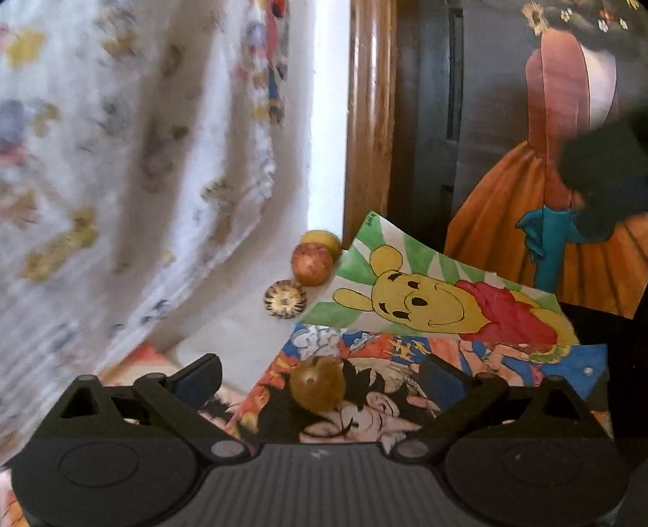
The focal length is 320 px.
[request] What is the distance between the camera and the point at [471, 172] in inches? Number only.
[reply] 24.1
[request] Find the distance between the Pooh drawing at [424, 300] and the camera. [inches] Number only.
[reply] 17.2
[request] Need the farther of the comic drawing at [360, 415] and the point at [327, 179] from the camera.
[reply] point at [327, 179]
[request] What's the camera depth reading for the point at [508, 299] in inches? Number only.
[reply] 17.2
